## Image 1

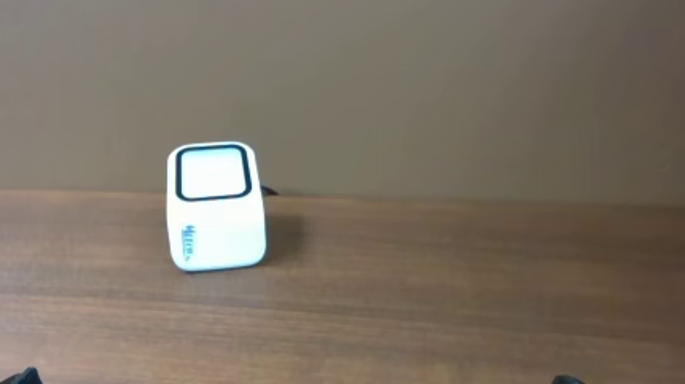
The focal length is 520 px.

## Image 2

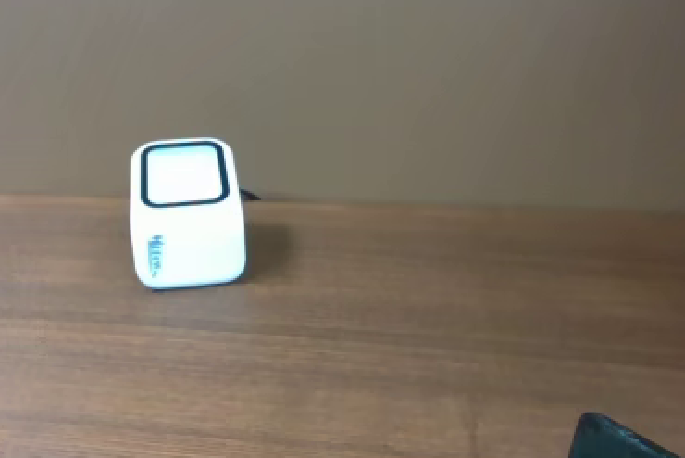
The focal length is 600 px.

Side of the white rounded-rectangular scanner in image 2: left.
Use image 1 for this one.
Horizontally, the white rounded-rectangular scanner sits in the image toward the left.
